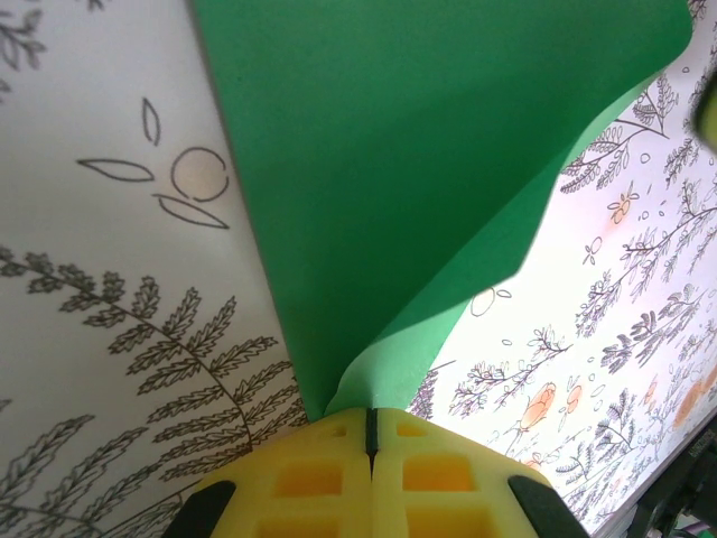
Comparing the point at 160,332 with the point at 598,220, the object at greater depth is the point at 598,220.
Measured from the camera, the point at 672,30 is 4.3 inches away.
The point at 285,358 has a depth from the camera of 3.0 inches.
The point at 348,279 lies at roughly 3.0 inches from the camera.
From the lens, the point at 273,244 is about 2.6 inches away.
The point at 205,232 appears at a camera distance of 2.4 inches.
